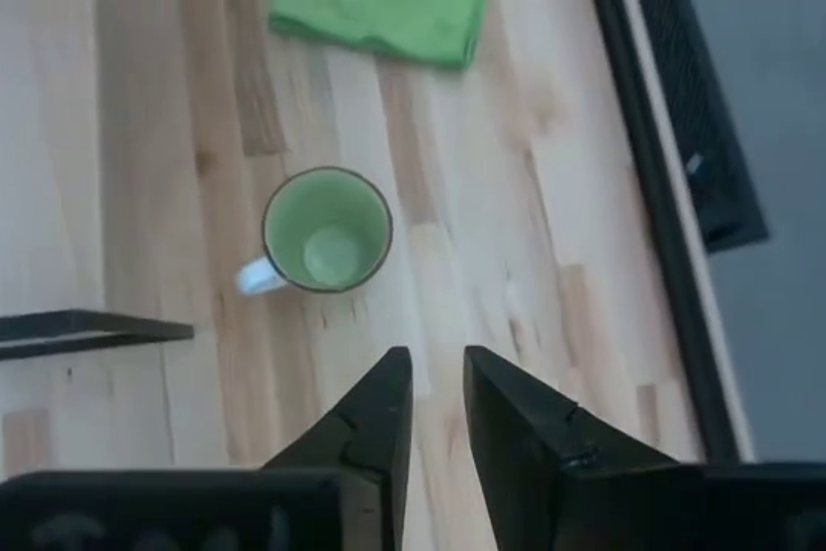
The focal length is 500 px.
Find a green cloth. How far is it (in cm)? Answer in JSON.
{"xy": [419, 29], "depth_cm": 46.0}
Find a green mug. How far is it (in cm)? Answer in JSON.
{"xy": [328, 224], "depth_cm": 42.5}
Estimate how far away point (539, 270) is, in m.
0.447
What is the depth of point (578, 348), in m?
0.439
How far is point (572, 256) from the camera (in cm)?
45.1
